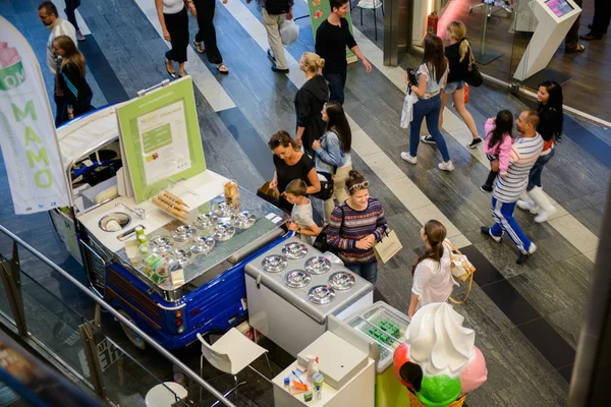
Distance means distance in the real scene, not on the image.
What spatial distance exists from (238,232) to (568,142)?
4.49m

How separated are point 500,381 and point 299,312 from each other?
1660mm

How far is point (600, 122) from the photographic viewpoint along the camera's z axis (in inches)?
347

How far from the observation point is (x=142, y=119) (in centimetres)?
597

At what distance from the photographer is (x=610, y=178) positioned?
551 millimetres

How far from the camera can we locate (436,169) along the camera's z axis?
8.09 m

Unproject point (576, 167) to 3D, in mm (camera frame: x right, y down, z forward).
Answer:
(2975, -396, 7934)

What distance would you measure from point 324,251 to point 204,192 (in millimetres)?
1284

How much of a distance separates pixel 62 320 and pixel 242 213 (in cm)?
171

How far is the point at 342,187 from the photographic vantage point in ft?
22.2

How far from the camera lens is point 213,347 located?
5215mm

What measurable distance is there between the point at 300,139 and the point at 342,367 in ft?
10.9

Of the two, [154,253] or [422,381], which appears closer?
[422,381]

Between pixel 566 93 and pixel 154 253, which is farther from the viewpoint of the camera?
pixel 566 93

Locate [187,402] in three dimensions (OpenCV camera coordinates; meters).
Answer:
(-0.80, 1.36, 4.93)

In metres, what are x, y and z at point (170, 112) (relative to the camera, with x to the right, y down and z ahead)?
(-1.15, -0.78, 6.19)

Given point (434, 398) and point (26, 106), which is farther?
point (26, 106)

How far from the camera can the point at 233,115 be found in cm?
937

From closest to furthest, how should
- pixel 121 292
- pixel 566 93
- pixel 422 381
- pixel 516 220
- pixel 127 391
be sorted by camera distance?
pixel 422 381 < pixel 127 391 < pixel 121 292 < pixel 516 220 < pixel 566 93

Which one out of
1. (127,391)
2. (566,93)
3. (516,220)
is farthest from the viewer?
(566,93)

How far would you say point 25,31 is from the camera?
38.5 ft

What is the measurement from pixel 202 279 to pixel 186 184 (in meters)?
1.23

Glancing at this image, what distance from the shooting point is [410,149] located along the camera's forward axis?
8.11m
